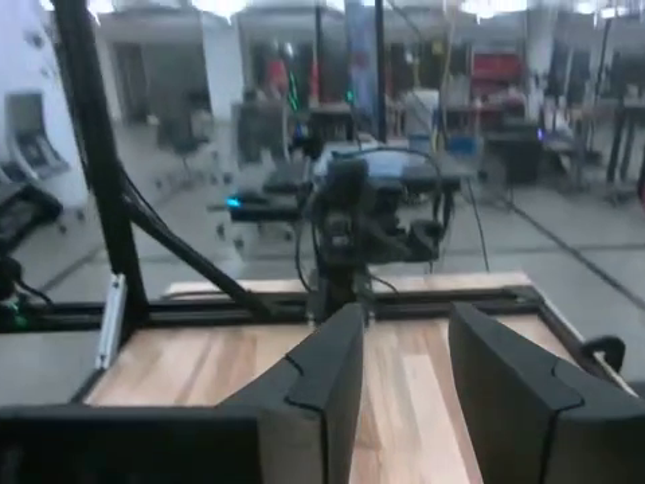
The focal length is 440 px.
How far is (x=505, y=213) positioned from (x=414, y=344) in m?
3.65

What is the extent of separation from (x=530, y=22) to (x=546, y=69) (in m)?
0.47

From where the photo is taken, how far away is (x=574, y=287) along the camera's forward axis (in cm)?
260.5

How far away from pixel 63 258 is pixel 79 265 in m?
0.19

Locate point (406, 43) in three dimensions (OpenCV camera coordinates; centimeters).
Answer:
(78.7, -184.7, 400.0)

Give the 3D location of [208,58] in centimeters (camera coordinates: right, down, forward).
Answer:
(-102.0, -166.7, 407.2)

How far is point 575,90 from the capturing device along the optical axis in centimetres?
411.2

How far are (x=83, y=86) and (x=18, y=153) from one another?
11.019 feet

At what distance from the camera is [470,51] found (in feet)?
13.71

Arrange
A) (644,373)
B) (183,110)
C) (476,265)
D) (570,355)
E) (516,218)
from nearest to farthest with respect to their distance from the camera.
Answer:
(570,355), (644,373), (476,265), (516,218), (183,110)

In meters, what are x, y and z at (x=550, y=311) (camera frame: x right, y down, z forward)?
(0.405, 0.123, 0.736)

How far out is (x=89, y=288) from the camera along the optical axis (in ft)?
8.75

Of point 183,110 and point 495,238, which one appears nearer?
point 495,238

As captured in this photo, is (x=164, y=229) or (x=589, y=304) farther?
(x=589, y=304)

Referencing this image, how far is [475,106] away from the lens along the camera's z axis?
4295 millimetres

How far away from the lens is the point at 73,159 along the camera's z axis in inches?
148.58

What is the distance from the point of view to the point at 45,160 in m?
3.56

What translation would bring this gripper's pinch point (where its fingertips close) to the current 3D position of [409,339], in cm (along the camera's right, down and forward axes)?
(12.4, 14.3, 60.6)

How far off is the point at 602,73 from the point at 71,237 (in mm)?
4937

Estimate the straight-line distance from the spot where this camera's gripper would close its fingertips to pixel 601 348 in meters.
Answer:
0.67

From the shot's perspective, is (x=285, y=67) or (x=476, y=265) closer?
(x=476, y=265)

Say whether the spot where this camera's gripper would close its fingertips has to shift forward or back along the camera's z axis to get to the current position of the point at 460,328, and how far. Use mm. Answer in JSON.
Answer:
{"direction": "back", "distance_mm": 17}

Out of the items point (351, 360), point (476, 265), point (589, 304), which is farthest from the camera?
point (476, 265)

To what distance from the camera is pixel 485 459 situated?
0.258 ft

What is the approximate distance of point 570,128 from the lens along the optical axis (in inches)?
165.94

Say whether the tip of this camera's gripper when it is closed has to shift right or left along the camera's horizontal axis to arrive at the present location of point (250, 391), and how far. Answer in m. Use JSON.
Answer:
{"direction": "left", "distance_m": 0.032}

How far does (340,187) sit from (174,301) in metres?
0.41
